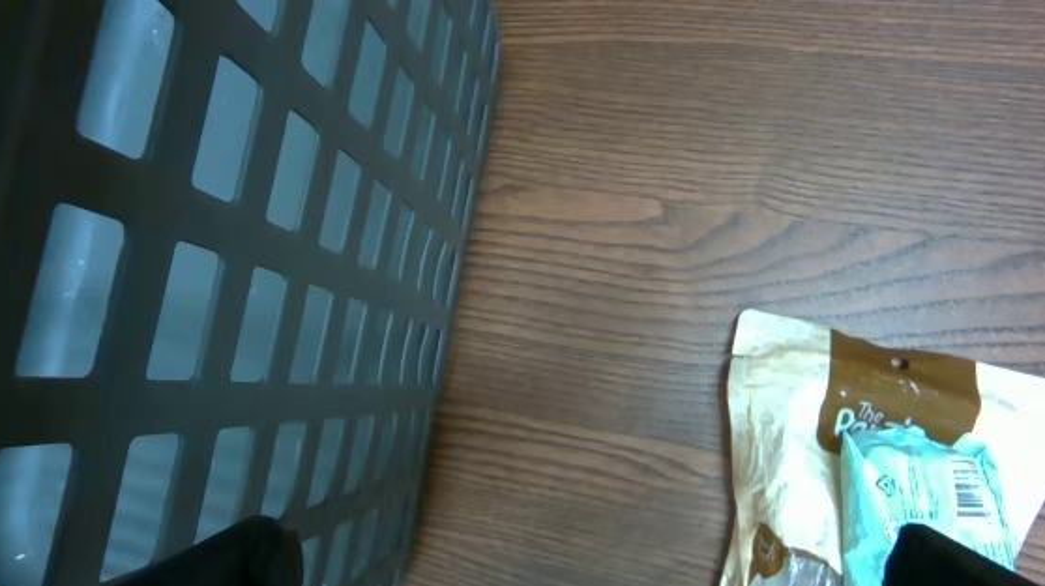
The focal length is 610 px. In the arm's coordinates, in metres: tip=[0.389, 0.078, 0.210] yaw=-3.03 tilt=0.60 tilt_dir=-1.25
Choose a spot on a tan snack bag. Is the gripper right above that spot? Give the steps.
Tan snack bag: at (823, 384)
Spot straight below the gripper: (638, 459)
Offset right in the picture: about 0.084 m
Offset up in the picture: about 0.036 m
Picture right, in the arm's axes = (cos(yaw), sin(yaw)) = (cos(-3.03), sin(-3.03)) = (-0.994, -0.111)
Picture up, in the arm's axes = (-sin(yaw), cos(yaw)) = (0.111, -0.994)
Move = offset right * picture right + offset up * picture up = 0.084 * (-0.994, -0.111) + 0.036 * (0.111, -0.994) = (-0.080, -0.045) m
Goal = tip + move = (0.389, 0.078) + (-0.080, -0.045) = (0.309, 0.033) m
Distance to move = sqrt((-0.080)^2 + (-0.045)^2) = 0.092 m
Lined up (within 0.02 m)? 0.092 >= 0.02, so no
